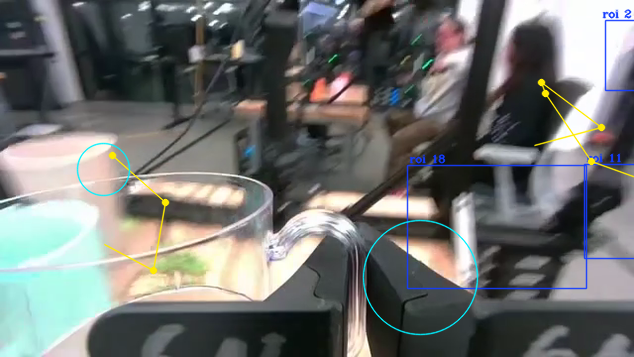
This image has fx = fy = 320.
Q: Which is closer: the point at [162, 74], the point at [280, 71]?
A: point at [280, 71]
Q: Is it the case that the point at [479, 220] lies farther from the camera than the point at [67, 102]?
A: No
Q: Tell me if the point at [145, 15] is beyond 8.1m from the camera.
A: No
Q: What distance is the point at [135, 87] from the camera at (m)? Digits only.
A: 4.59
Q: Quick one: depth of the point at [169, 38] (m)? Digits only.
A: 4.07
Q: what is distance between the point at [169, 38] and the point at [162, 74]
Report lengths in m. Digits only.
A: 0.54
